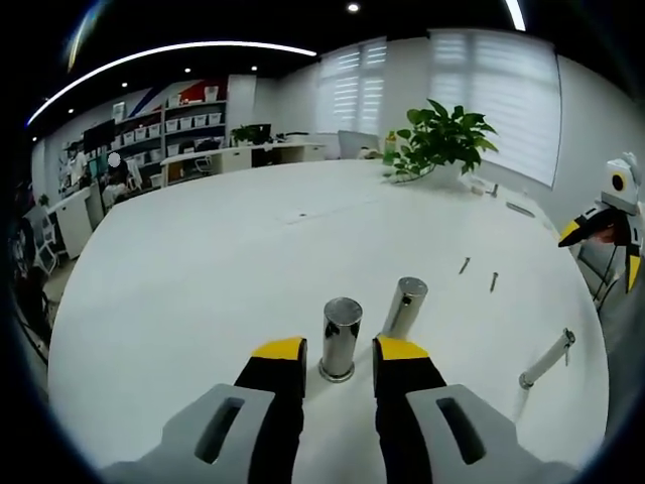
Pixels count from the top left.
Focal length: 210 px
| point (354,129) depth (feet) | 9.7 |
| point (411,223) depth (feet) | 1.3 |
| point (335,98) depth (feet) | 10.0 |
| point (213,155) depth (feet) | 8.3 |
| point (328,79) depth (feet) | 9.9 |
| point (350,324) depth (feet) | 0.3 |
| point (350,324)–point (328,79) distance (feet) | 13.9 |
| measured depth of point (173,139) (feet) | 10.0 |
